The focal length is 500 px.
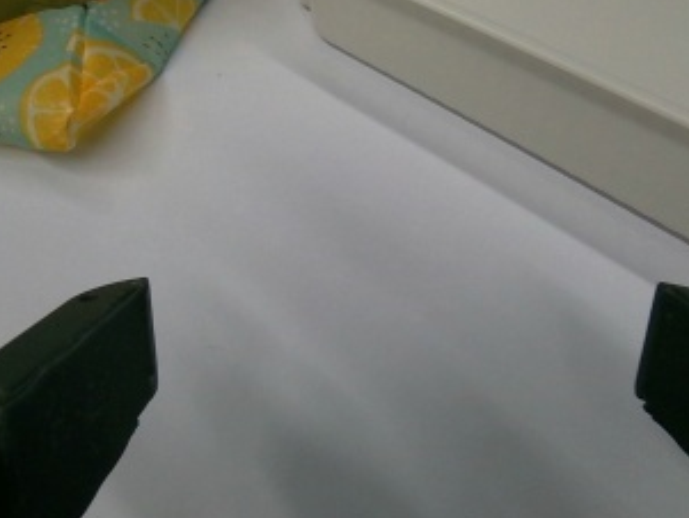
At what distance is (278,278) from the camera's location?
0.470 feet

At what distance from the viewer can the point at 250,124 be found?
174 mm

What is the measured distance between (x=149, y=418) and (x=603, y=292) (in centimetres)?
12.5

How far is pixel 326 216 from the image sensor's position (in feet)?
0.504

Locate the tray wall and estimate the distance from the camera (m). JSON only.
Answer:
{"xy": [594, 129], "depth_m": 0.138}

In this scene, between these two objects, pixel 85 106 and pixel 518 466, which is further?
pixel 85 106

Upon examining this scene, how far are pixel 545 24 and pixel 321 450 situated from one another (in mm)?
183

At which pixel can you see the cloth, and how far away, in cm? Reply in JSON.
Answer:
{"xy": [21, 74], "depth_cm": 15.2}

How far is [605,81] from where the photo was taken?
12.7 centimetres

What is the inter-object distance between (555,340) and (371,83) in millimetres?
110

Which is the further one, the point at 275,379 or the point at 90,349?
the point at 275,379

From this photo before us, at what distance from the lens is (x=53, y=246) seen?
0.494 feet

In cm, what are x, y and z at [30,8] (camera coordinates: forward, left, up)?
(17.6, 11.2, 9.0)

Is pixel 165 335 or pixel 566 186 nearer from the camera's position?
pixel 165 335

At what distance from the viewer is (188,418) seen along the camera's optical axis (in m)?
0.124

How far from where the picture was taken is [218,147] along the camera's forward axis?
0.169m

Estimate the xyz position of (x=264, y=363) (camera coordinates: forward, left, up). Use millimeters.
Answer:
(131, 21, -27)

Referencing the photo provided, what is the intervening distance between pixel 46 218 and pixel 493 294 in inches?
5.44

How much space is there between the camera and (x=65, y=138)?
0.149m
